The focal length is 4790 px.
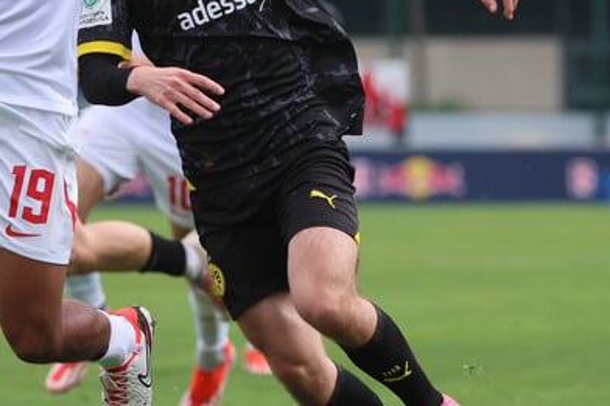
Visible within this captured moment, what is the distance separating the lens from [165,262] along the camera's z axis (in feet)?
66.8

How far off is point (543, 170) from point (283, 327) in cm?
4664

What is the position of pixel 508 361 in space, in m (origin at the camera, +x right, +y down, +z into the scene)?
(1.05, 0.82, 24.71)

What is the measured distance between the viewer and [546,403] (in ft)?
69.3

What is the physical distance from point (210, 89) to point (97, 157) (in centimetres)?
832

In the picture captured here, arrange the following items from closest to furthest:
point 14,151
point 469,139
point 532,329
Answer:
point 14,151
point 532,329
point 469,139

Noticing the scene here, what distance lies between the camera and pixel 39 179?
544 inches

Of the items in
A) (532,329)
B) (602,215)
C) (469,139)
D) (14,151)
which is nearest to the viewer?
(14,151)

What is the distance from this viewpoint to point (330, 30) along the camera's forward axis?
47.1 feet

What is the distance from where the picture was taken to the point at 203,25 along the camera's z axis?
46.0 ft

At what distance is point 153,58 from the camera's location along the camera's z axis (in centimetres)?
1437

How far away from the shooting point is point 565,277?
36.5 m

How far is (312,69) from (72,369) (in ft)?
23.9

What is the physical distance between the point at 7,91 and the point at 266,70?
842mm

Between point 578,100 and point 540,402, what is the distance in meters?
49.6

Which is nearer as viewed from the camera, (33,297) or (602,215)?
(33,297)

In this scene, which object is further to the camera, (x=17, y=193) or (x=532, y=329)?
(x=532, y=329)

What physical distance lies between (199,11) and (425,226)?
36980 millimetres

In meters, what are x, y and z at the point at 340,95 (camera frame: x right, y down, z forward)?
(0.11, -0.32, 14.45)

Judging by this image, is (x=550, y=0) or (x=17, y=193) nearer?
(x=17, y=193)

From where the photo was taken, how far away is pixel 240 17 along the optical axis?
1403cm

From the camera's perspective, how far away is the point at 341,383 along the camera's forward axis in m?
13.8

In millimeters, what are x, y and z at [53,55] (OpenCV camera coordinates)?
(-724, -426, 13774)
